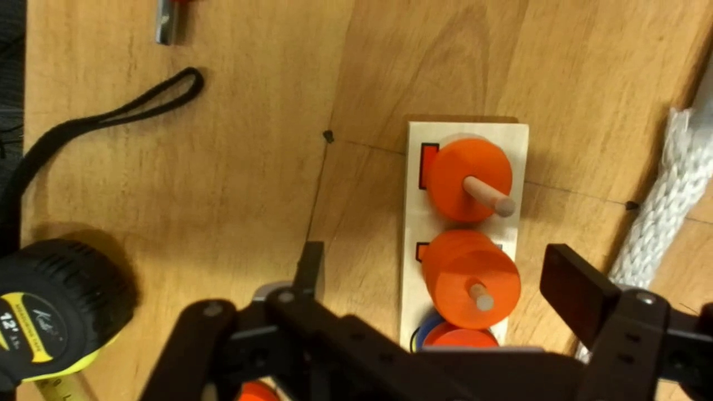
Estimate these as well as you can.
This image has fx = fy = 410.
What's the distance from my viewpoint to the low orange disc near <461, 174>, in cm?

17.7 cm

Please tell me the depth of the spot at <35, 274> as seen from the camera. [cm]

17.5 cm

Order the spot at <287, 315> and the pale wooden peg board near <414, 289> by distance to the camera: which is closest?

the spot at <287, 315>

